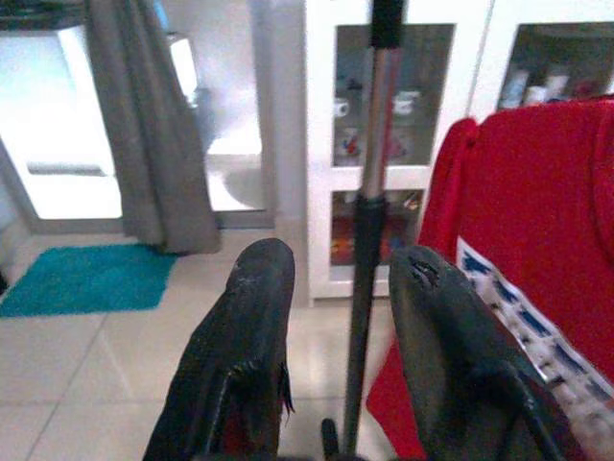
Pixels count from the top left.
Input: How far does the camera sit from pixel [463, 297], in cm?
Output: Close to 7.0 centimetres.
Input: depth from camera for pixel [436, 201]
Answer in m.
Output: It's 0.374 metres away.
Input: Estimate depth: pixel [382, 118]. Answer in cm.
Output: 29.9 centimetres or so.
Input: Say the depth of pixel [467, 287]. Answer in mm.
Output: About 73 millimetres.
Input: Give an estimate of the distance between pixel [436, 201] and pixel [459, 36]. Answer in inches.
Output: roughly 21.6 inches
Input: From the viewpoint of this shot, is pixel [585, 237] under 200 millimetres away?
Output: no
